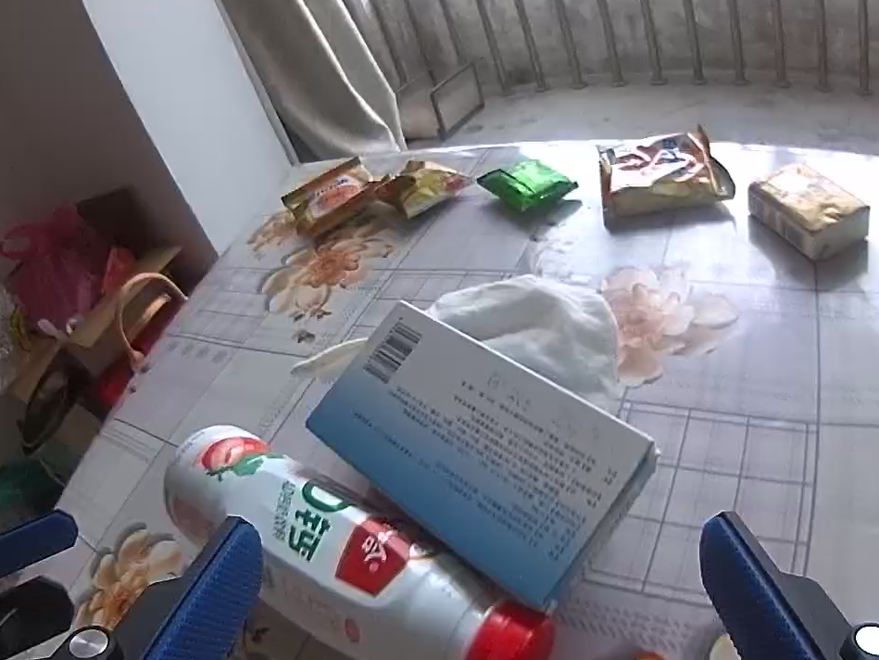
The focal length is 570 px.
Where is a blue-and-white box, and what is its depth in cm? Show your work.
Pixel: (487, 453)
Endpoints: (423, 526), (532, 372)
Size in the image = sqrt((532 - 423)**2 + (526 - 372)**2) = 189 px
Actual size ~ 7.1 cm
Distance = focal length * actual size / size in the image = 570 * 7.1 / 189 = 21.4 cm
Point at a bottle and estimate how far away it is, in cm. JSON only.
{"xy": [358, 578], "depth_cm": 18.9}
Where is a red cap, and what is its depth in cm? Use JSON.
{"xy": [508, 653], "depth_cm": 16.9}
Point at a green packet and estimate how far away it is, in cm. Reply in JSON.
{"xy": [528, 185], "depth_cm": 42.5}
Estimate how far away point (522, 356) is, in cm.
26.5
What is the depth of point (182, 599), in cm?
7.9
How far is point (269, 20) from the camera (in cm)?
100.6
